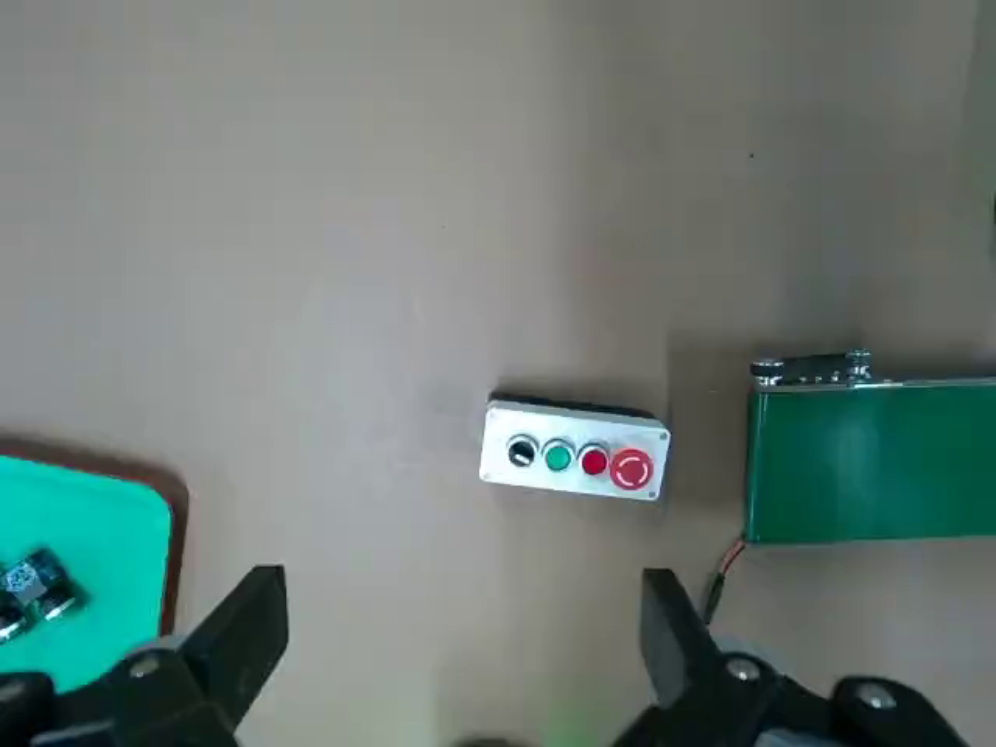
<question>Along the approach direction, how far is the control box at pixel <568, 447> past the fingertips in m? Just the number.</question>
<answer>0.392</answer>
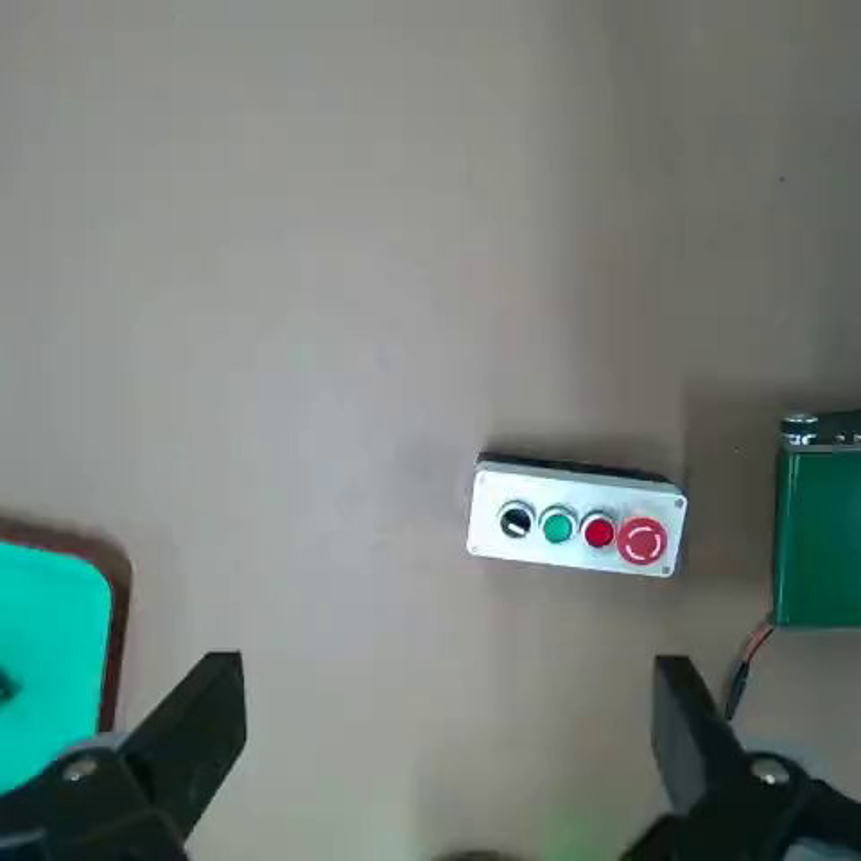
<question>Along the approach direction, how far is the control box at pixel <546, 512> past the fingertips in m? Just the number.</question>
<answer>0.395</answer>
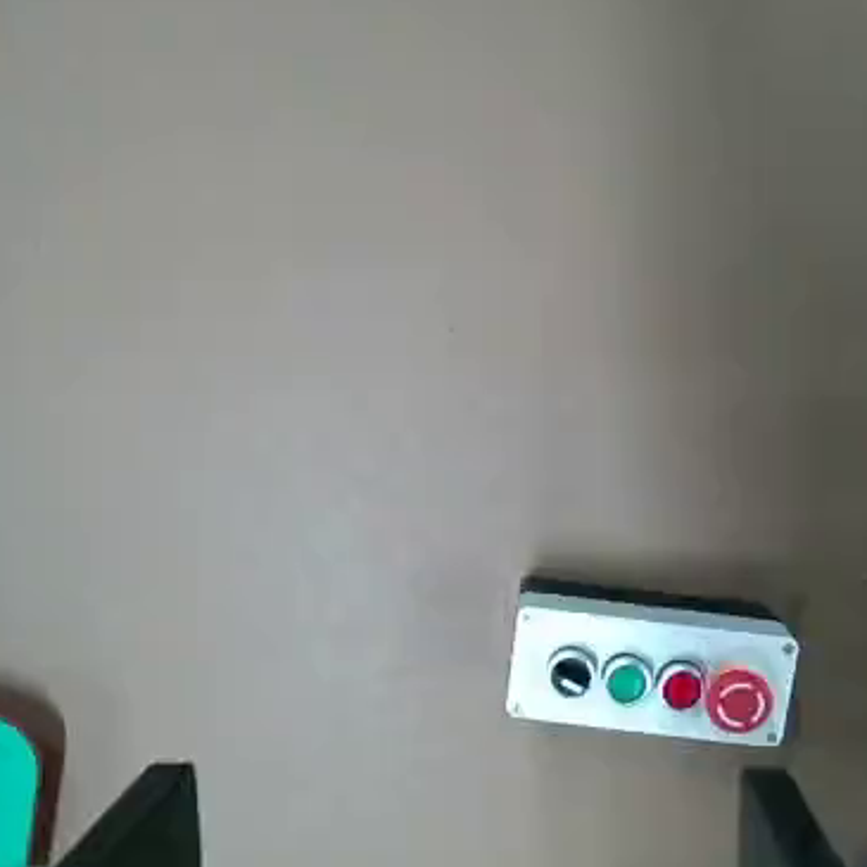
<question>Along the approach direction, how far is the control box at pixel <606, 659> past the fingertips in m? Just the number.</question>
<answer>0.390</answer>
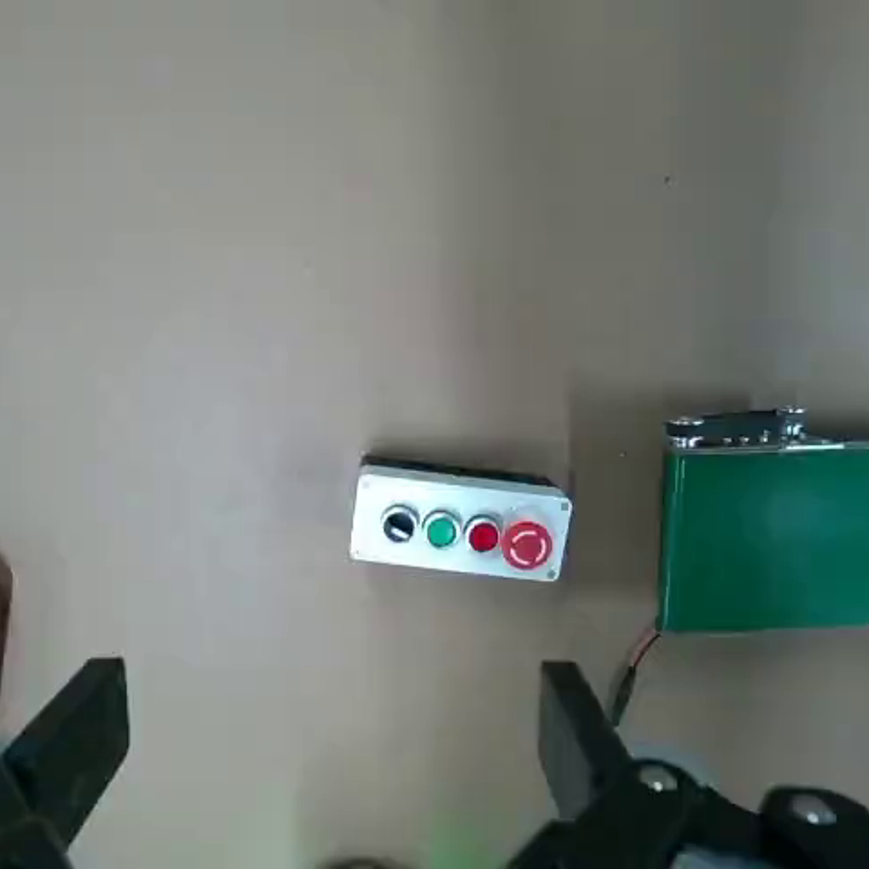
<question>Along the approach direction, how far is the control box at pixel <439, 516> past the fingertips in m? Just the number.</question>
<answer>0.391</answer>
